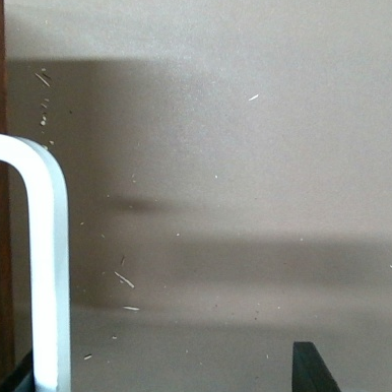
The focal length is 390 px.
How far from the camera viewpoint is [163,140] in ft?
0.85

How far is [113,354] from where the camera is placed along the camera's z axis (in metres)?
0.28

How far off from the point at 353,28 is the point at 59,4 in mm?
186

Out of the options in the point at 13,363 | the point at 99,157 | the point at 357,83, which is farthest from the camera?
the point at 99,157

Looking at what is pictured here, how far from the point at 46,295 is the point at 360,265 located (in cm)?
20.7

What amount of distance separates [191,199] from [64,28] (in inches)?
5.43

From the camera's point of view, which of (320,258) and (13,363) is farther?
(320,258)

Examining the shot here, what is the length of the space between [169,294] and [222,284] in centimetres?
3.8

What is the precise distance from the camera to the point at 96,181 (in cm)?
26.6

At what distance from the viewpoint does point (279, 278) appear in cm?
26.1

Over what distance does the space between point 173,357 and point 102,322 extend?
0.06 meters

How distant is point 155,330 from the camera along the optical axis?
0.27 meters

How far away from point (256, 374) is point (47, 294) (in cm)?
20.0

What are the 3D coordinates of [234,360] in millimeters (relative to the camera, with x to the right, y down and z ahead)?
(27, 115, 270)

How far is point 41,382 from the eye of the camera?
122 millimetres

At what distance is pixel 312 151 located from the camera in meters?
0.25

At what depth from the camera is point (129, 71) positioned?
257mm

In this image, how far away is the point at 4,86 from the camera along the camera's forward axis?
15.7cm

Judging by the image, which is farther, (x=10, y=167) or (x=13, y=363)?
(x=10, y=167)

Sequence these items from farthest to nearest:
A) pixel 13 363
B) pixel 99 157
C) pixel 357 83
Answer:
1. pixel 99 157
2. pixel 357 83
3. pixel 13 363

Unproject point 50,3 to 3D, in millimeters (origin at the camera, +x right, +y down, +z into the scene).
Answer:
(-94, -124, 258)

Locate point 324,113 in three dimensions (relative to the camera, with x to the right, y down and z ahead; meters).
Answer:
(0.081, -0.052, 0.248)

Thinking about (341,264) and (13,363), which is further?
(341,264)
